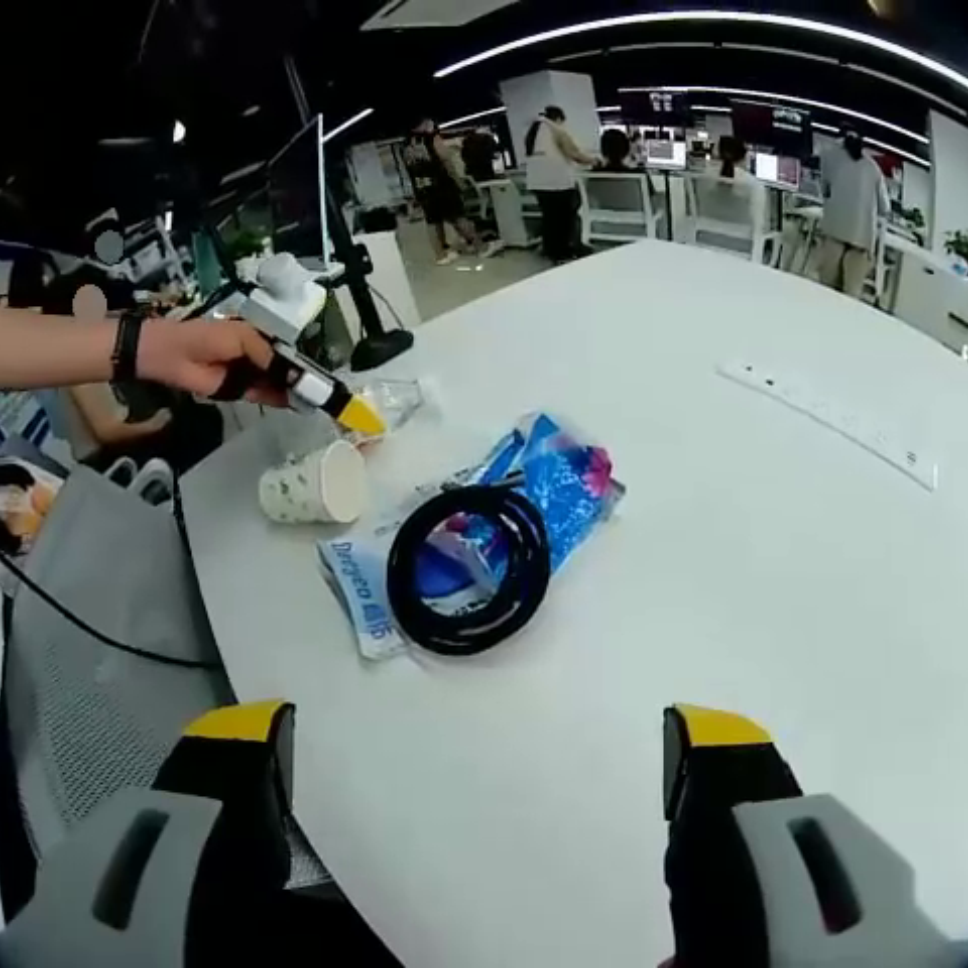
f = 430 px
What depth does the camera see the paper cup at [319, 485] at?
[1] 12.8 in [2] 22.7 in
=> [1] 12.8 in
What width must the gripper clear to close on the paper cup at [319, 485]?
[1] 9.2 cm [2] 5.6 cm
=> [2] 5.6 cm
